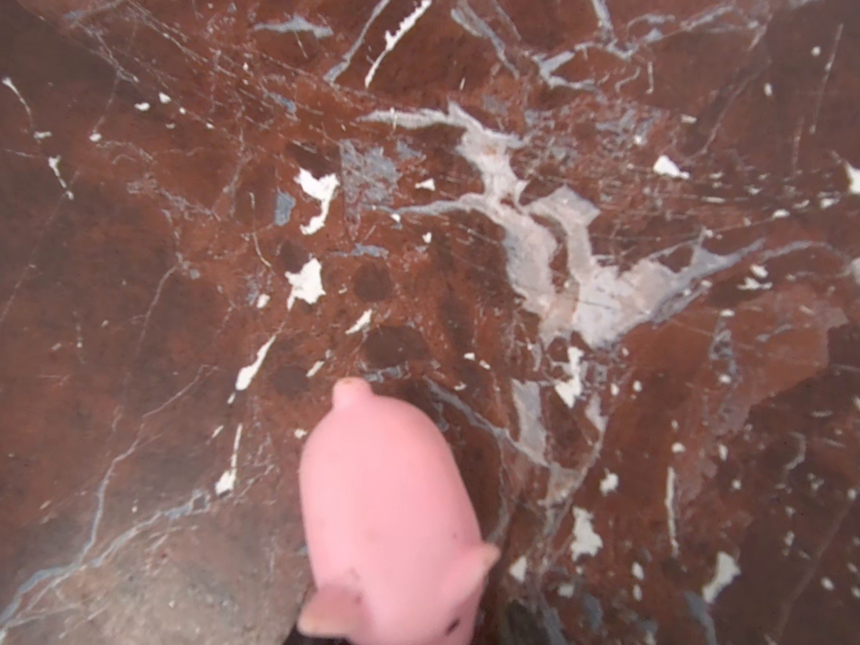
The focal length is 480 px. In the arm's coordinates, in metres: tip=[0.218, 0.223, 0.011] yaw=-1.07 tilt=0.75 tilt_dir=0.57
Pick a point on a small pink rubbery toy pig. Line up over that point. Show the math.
Small pink rubbery toy pig: pixel (403, 559)
Where the gripper would land: (401, 625)
Error right in the picture ≈ 0.002 m
Error up in the picture ≈ 0.014 m
Picture right, in the arm's axes = (cos(yaw), sin(yaw)) = (cos(-1.07), sin(-1.07)) = (0.480, -0.877)
Picture up, in the arm's axes = (-sin(yaw), cos(yaw)) = (0.877, 0.480)
Move = error right * picture right + error up * picture up = 0.002 * (0.480, -0.877) + 0.014 * (0.877, 0.480) = (0.013, 0.005) m
New position = tip + move = (0.218, 0.223) + (0.013, 0.005) = (0.231, 0.228) m
Distance to move = sqrt(0.013^2 + 0.005^2) = 0.014 m
Lined up before the move (within 0.02 m)? 0.014 < 0.02, so yes
